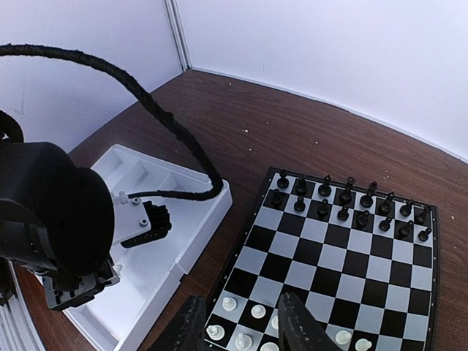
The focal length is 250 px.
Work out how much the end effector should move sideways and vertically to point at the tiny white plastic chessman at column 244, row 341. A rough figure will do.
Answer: right: 1 cm, then down: 16 cm
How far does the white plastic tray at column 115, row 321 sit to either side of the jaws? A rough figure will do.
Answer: left: 16 cm
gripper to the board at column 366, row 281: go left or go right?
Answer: right
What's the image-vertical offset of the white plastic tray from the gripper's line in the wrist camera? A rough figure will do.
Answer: down: 19 cm
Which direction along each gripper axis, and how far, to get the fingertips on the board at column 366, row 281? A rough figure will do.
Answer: right: 15 cm, then down: 13 cm, then forward: 11 cm
